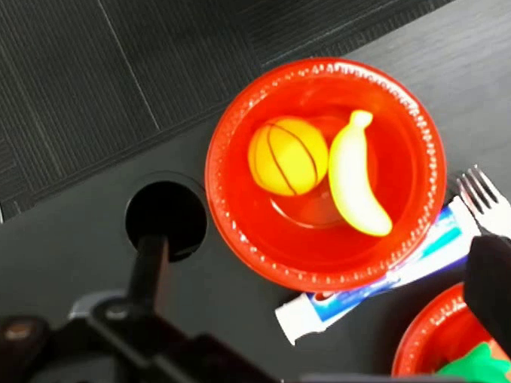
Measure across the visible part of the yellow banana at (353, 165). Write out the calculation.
True span ~ 8.2 cm
Edge pixels: (346, 125), (366, 233)
Span in the image = sqrt((366 - 346)**2 + (233 - 125)**2) = 110 px
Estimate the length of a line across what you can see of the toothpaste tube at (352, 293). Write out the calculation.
True span ~ 17.5 cm
Edge pixels: (285, 335), (473, 219)
Span in the image = sqrt((473 - 285)**2 + (335 - 219)**2) = 221 px
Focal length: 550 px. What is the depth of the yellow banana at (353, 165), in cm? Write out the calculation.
Depth = focal length * true span / span in the image = 550 * 8.2 / 110 = 41.0 cm
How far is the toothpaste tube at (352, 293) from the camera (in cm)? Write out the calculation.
Depth = focal length * true span / span in the image = 550 * 17.5 / 221 = 43.6 cm
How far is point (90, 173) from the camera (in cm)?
124.2
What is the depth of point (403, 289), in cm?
44.9
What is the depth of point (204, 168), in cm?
42.4
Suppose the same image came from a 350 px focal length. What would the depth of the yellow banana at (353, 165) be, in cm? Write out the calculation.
Depth = focal length * true span / span in the image = 350 * 8.2 / 110 = 26.1 cm
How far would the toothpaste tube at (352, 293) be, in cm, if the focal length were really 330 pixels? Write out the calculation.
Depth = focal length * true span / span in the image = 330 * 17.5 / 221 = 26.1 cm
